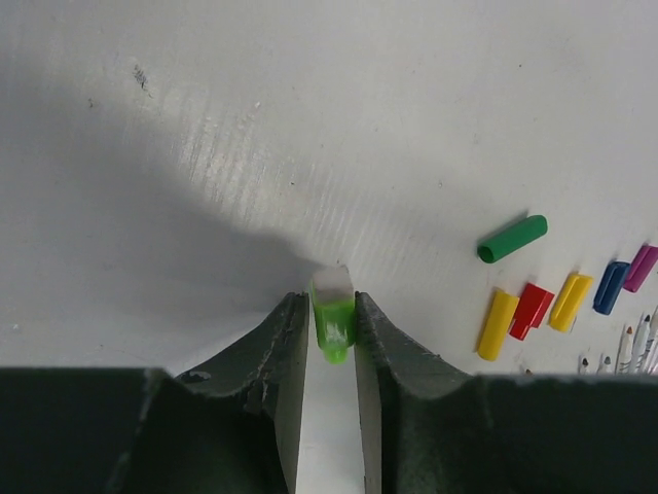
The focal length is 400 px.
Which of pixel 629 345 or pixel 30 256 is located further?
pixel 629 345

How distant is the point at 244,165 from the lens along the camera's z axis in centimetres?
12.3

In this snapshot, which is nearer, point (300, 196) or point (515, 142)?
point (300, 196)

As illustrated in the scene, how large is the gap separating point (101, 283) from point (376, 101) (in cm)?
10.5

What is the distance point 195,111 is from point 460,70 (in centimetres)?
10.4

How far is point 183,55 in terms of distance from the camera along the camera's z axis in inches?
4.11

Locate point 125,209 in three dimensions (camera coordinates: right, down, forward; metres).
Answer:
(-0.055, -0.011, 0.109)

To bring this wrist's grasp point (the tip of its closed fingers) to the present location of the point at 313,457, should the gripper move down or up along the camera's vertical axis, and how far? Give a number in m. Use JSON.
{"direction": "down", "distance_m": 0.078}

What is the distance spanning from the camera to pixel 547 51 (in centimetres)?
18.1

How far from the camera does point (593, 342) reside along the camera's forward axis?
1.096 feet

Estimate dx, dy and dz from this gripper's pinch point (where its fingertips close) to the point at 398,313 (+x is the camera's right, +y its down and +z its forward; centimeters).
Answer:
(3.1, 1.0, 3.6)

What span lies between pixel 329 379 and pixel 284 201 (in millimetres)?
84

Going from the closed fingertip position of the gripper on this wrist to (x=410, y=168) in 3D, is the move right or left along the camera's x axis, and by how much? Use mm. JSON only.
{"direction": "right", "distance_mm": 32}

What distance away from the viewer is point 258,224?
13.2cm

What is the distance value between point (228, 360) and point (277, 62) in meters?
0.086

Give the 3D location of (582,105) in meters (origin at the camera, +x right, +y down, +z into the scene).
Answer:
(0.133, -0.077, 0.210)

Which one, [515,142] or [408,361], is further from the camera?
[515,142]

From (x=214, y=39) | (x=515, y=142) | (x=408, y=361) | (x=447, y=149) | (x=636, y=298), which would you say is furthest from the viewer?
(x=636, y=298)

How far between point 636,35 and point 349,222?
20.0 centimetres

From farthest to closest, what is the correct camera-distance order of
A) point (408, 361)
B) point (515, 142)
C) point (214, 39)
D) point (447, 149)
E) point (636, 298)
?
point (636, 298), point (515, 142), point (447, 149), point (214, 39), point (408, 361)

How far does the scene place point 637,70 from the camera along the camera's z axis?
0.228 metres

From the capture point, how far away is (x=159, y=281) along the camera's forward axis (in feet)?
0.396

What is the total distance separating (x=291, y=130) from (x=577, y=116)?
169 mm

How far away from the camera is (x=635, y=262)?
32.0cm

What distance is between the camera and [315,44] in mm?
122

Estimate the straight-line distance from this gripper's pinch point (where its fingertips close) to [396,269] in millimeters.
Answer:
40

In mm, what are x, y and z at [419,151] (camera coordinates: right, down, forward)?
(36, -39, 160)
